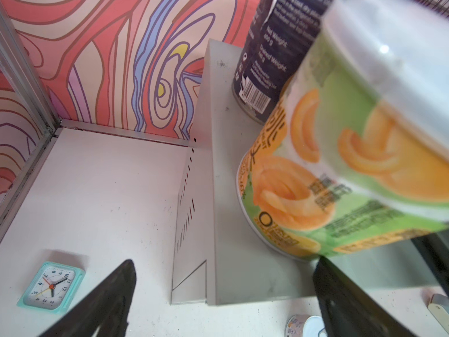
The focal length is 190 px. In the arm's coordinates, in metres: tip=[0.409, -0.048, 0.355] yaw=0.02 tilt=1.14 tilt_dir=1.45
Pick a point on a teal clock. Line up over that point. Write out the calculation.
Teal clock: pixel (51, 290)
Going straight down, the gripper lands at: (223, 272)
Gap right in the image ≈ -0.184 m
Gap up in the image ≈ 0.021 m, after correcting for the viewing angle (in raw pixels, the point is below the landing spot)
Image right, in the arm's axes = (cos(yaw), sin(yaw)) = (cos(0.02), sin(0.02)) = (1.000, 0.020)
Image up, in the arm's axes = (-sin(yaw), cos(yaw)) = (-0.020, 1.000)
Move = gap right × image right + gap up × image up = -0.184 × (1.000, 0.020) + 0.021 × (-0.020, 1.000) = (-0.184, 0.017) m
Target = tip + move = (0.409, -0.048) + (-0.184, 0.017) = (0.225, -0.031) m
Distance to move = √((-0.184)² + 0.017²) = 0.185 m
Already lined up (within 0.02 m)? 0.185 ≥ 0.02, so no
